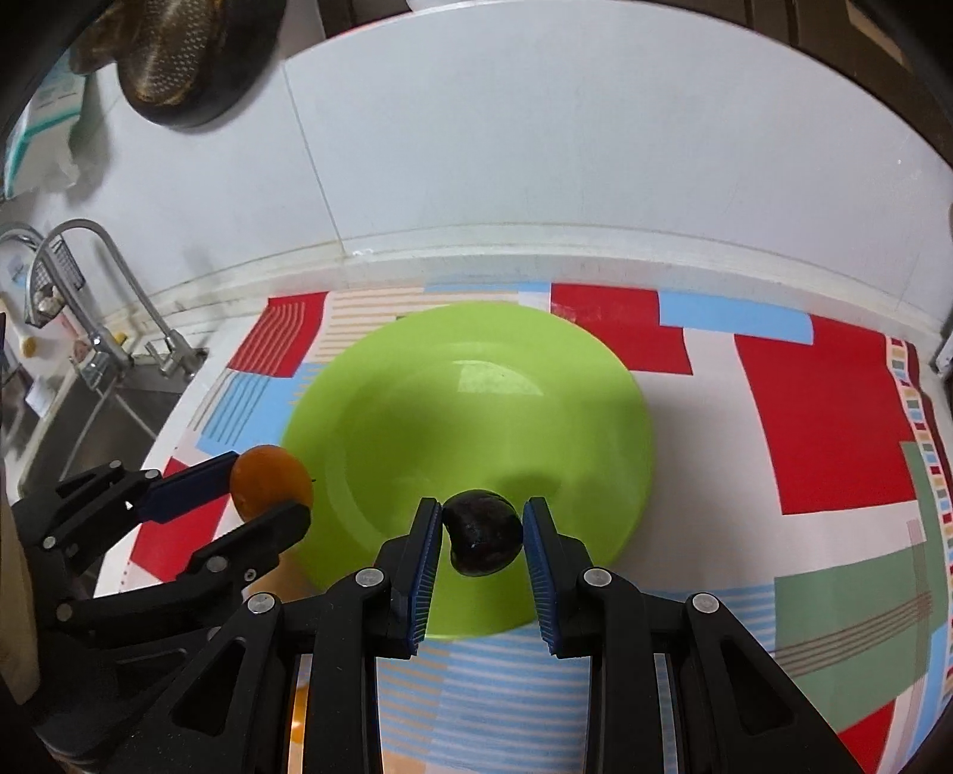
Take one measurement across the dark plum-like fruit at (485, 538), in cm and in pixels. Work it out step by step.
Physical size ≈ 2.9 cm
Opposite edges: (474, 489), (494, 574)
Size in the image = √((494 − 474)² + (574 − 489)²) = 87 px
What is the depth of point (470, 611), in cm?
14.2
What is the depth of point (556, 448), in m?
0.197
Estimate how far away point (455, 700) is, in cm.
12.8
